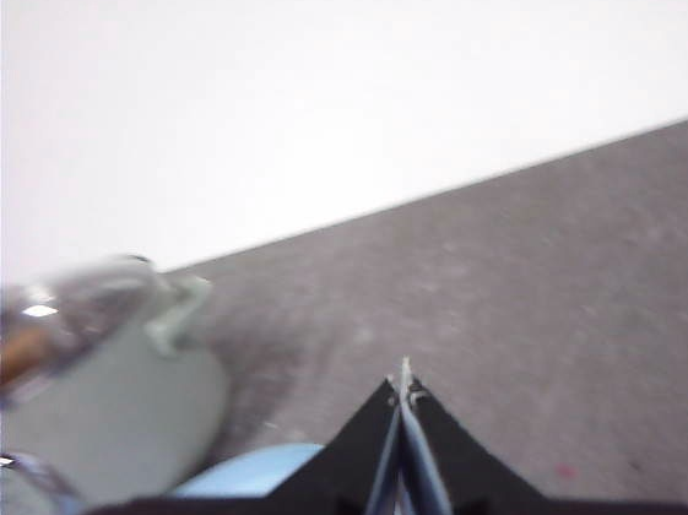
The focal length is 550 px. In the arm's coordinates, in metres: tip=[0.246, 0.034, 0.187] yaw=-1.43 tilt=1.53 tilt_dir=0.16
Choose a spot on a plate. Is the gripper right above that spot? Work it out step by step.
Plate: pixel (252, 471)
Where the gripper would land: below the image
Gap right in the image: about -0.151 m
Gap up in the image: about 0.180 m
Image right, in the arm's axes = (cos(yaw), sin(yaw)) = (cos(-1.43), sin(-1.43)) = (0.140, -0.990)
Image up, in the arm's axes = (-sin(yaw), cos(yaw)) = (0.990, 0.140)
Move = gap right * image right + gap up * image up = -0.151 * (0.140, -0.990) + 0.180 * (0.990, 0.140) = (0.157, 0.175) m
Target = tip + move = (0.246, 0.034) + (0.157, 0.175) = (0.403, 0.209) m
Length of the move = sqrt(0.157^2 + 0.175^2) = 0.235 m
Lined up (within 0.02 m)? 0.235 >= 0.02, so no
